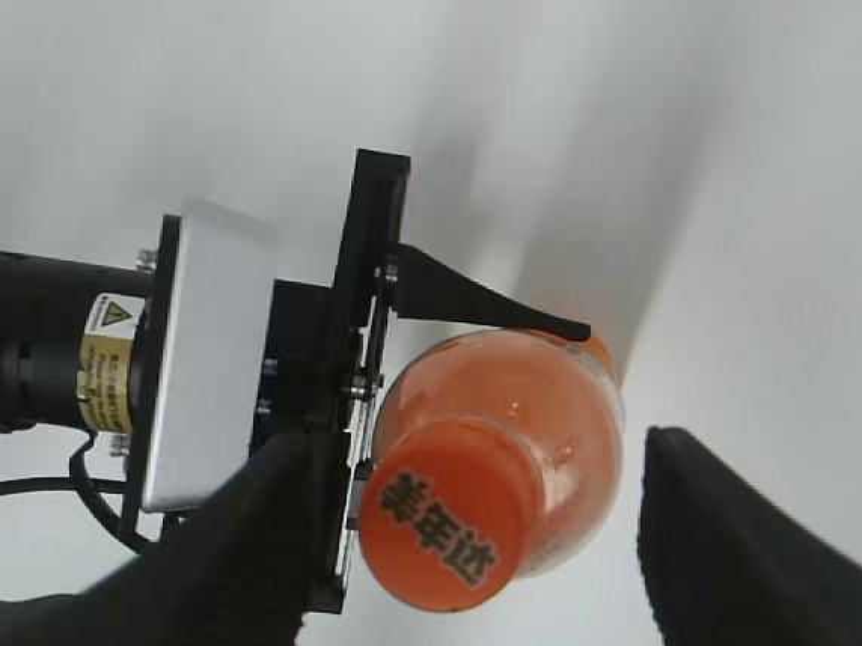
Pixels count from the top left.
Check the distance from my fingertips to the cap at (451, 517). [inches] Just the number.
0.3
